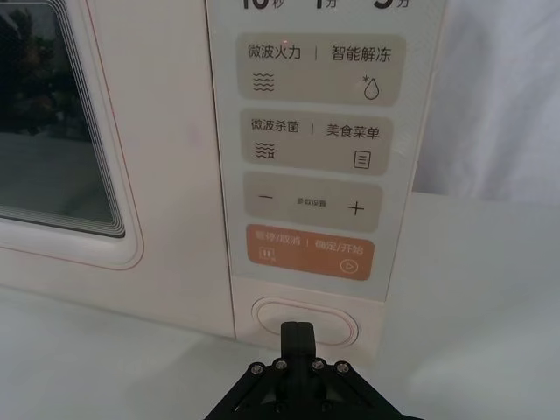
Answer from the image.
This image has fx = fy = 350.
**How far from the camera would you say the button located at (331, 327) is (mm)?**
Roughly 180 mm from the viewpoint.

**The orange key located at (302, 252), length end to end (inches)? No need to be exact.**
Around 2 in, longest side.

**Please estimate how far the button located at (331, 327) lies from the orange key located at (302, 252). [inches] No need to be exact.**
It's about 2 in.

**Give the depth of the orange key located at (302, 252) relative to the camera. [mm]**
Depth: 160 mm.

